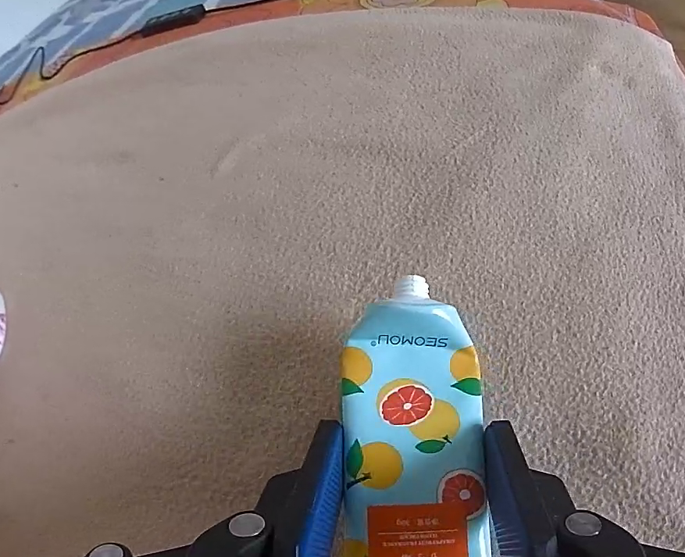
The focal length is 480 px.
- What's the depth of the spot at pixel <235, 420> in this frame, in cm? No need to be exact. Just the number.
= 15
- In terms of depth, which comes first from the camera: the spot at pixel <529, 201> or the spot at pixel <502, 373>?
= spot at pixel <502, 373>
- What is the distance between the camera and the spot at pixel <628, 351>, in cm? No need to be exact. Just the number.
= 13
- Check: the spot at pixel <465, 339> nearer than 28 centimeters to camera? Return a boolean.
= true
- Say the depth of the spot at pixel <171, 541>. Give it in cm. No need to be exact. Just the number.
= 13
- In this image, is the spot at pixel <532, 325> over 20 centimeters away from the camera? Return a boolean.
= false
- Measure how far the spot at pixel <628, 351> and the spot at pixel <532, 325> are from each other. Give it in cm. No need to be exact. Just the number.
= 3
